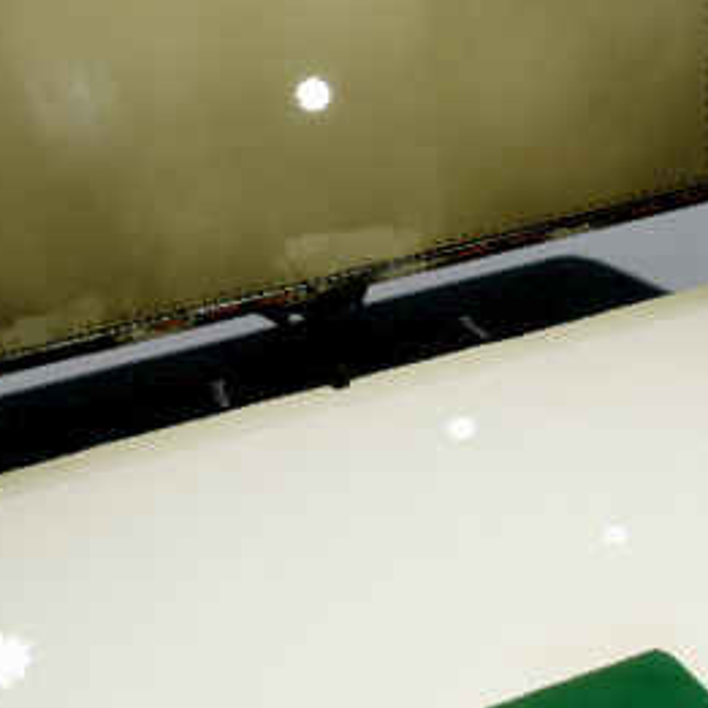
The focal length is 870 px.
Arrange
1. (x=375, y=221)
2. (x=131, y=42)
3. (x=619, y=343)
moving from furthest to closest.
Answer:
(x=619, y=343)
(x=375, y=221)
(x=131, y=42)

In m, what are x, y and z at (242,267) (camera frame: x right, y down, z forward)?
(-0.81, -0.63, 6.26)

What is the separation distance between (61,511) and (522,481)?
10.3ft

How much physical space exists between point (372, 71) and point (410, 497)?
9.62ft

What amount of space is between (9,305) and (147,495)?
1608 millimetres

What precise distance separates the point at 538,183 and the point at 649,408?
1.91 metres

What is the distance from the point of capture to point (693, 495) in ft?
16.9

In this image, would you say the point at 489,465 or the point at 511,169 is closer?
the point at 489,465

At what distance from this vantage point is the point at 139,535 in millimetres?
5541

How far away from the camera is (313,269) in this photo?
21.1ft

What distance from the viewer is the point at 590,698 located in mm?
2635

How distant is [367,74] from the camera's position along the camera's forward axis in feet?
19.9

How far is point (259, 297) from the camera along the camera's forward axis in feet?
20.8

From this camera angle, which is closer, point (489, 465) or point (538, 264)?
point (489, 465)

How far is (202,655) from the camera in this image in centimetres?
445

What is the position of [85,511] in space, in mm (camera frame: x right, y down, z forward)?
(-1857, 1085, 5918)

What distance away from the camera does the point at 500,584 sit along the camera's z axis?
4626 millimetres

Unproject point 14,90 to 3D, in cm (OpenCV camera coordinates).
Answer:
(-214, -165, 542)

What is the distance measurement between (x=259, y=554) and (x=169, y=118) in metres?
2.91

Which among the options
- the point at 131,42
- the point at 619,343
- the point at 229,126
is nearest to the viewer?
the point at 131,42

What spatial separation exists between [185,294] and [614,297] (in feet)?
15.1

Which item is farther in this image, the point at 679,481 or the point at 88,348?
the point at 88,348

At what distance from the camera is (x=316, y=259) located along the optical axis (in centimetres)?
640
